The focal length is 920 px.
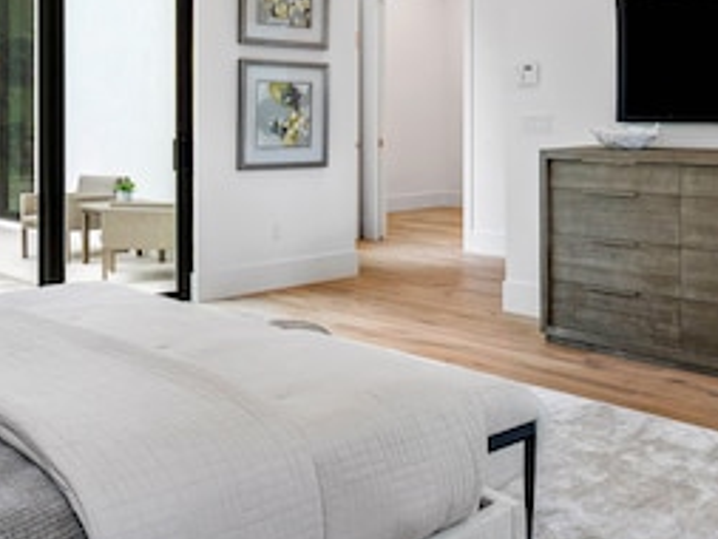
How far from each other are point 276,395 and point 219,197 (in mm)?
4023

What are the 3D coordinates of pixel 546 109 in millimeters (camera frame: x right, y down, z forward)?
(1057, -901, 5005)

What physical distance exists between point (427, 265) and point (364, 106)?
2297 millimetres

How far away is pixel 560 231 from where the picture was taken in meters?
4.54

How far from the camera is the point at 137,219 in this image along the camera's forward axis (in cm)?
550

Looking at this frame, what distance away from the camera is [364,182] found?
28.4ft

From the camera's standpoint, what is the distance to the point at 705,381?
12.9ft

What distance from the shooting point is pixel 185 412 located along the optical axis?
64.3 inches

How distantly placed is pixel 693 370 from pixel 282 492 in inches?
118

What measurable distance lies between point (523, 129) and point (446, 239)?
129 inches

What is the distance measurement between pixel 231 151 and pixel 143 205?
633 mm

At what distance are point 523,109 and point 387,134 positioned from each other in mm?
5094

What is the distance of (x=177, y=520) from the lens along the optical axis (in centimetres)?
143

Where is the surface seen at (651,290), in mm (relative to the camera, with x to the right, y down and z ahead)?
(1356, 94, 4182)

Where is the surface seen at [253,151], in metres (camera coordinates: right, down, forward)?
(-0.66, -0.77, 5.89)

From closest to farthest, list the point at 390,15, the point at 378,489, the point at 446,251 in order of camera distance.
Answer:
the point at 378,489 < the point at 446,251 < the point at 390,15

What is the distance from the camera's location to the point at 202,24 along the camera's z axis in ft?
18.1

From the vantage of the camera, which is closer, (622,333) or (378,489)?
(378,489)

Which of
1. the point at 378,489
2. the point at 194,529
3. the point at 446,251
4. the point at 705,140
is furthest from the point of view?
the point at 446,251

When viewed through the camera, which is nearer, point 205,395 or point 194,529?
point 194,529

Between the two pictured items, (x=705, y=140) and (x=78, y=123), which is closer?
(x=705, y=140)

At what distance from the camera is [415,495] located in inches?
69.1

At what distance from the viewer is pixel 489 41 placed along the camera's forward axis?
24.1 ft
